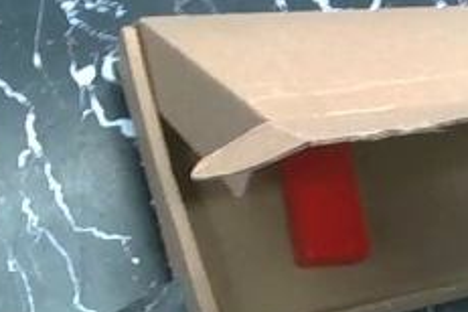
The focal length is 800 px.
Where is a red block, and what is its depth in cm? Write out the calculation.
Position in the image: (321, 181)
Endpoints: (286, 214), (359, 199)
Size in pixels = √((359 − 286)² + (214 − 199)²) = 75 px
Real size ≈ 3.2 cm
Distance from the camera = focal length × real size ÷ size in pixels = 800 × 3.2 ÷ 75 = 34.1 cm
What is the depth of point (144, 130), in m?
0.29
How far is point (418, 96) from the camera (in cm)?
22.1
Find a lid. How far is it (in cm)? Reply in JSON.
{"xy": [252, 86], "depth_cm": 22.8}
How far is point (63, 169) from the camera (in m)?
0.31
